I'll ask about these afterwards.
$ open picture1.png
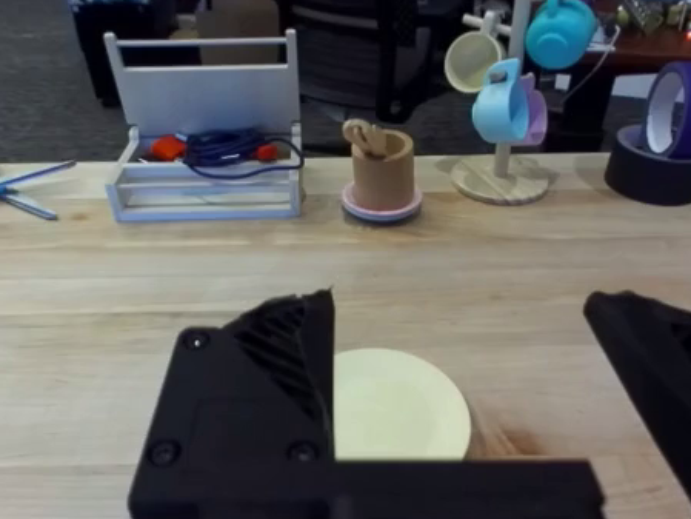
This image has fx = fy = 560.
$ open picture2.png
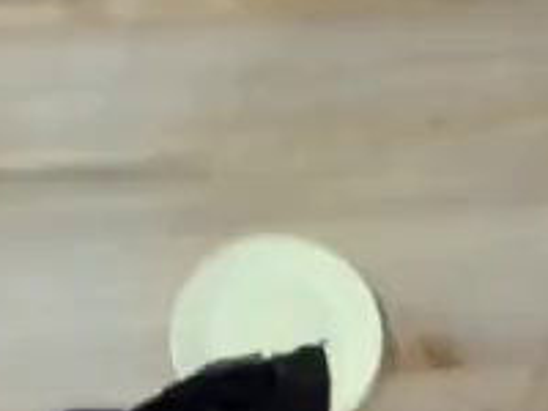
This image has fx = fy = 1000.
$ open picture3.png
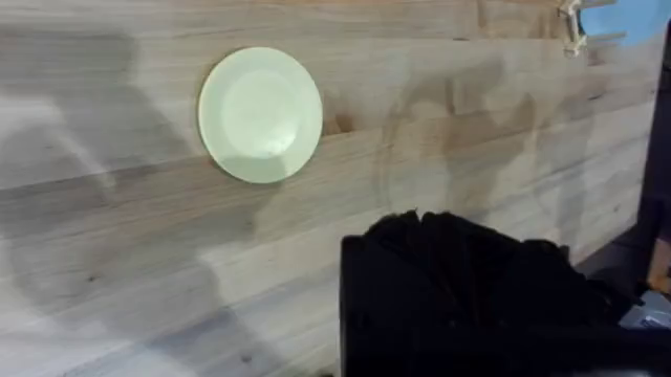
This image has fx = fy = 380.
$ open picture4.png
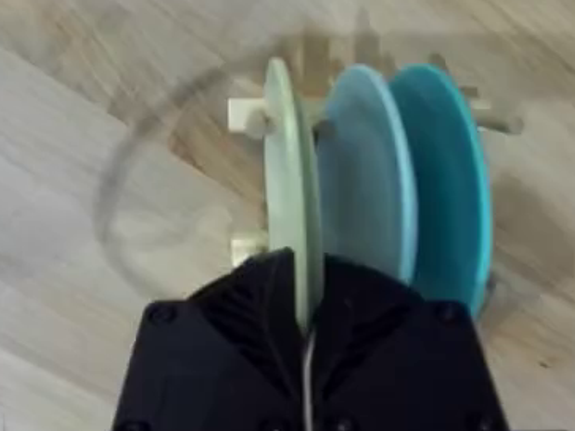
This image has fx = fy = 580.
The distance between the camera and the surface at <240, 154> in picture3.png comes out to 32.5cm.
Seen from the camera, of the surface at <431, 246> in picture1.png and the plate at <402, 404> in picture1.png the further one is the surface at <431, 246> in picture1.png.
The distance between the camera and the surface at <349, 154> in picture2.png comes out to 58.2cm.
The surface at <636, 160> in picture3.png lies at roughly 90.5cm from the camera.
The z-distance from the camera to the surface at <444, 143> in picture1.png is 272.1cm.
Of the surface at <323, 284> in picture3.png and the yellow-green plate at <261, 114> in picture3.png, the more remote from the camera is the surface at <323, 284> in picture3.png.
